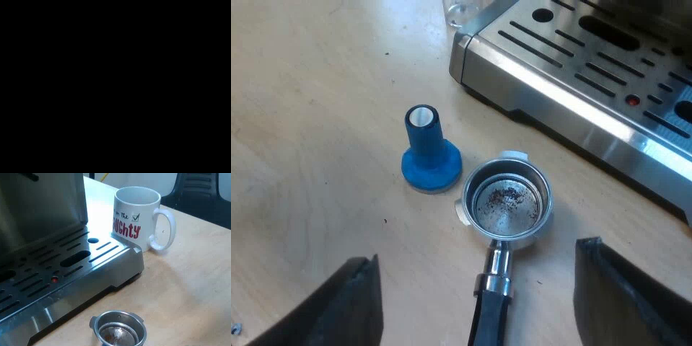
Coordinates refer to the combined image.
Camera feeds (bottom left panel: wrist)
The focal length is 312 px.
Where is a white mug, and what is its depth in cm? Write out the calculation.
Position in the image: (139, 217)
Edge pixels: (113, 217), (175, 221)
Span in pixels = √((175 - 113)² + (221 - 217)²) = 62 px
Real span ≈ 10.9 cm
Distance = focal length · real span / span in pixels = 312 · 10.9 / 62 = 54.9 cm
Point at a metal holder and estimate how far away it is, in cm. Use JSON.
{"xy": [119, 338], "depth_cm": 36.1}
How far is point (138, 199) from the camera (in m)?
0.59
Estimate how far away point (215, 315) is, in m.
0.46
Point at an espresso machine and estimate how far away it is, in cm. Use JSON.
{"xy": [30, 270], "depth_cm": 43.8}
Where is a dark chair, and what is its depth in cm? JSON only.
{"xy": [208, 192], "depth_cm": 113.4}
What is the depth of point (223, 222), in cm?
103.7
